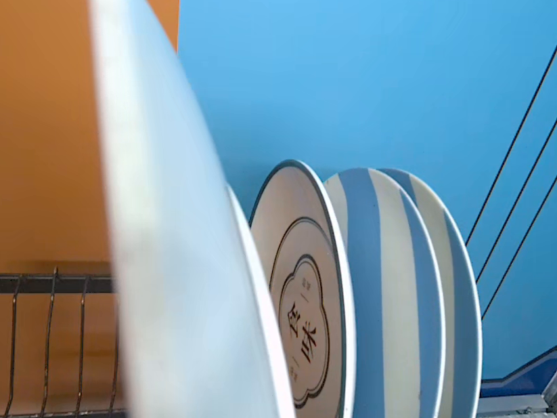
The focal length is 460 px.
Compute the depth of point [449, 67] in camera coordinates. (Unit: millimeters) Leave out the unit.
388
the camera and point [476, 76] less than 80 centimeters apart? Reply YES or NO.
YES
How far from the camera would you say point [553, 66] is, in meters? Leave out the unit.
0.408
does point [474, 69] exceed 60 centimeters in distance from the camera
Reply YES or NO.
NO
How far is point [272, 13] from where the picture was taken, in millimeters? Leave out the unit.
339
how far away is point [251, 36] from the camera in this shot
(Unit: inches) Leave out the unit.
13.6
